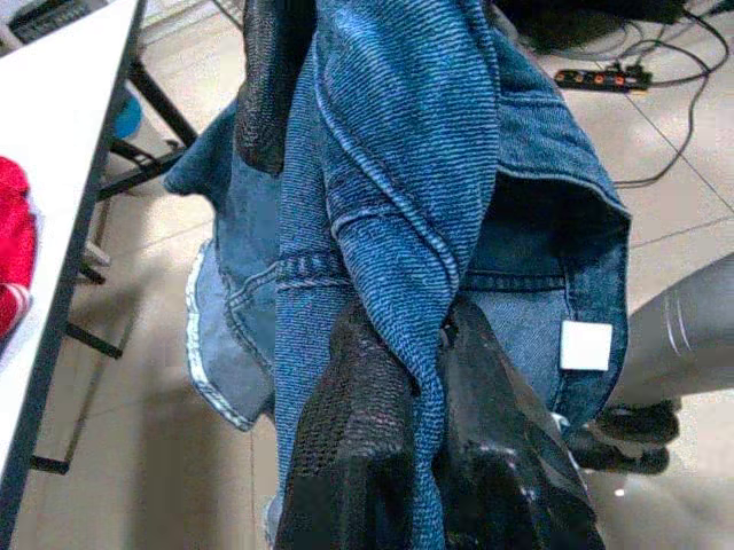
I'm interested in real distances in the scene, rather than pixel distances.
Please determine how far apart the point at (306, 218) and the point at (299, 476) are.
63 millimetres
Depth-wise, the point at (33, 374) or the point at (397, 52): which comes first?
The point at (397, 52)
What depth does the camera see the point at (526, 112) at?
126 millimetres
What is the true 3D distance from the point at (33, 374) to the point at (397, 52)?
343 millimetres
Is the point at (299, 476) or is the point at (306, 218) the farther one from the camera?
The point at (306, 218)
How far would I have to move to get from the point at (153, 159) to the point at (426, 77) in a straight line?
926 millimetres
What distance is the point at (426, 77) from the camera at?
78 millimetres
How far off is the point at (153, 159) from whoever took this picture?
879 millimetres
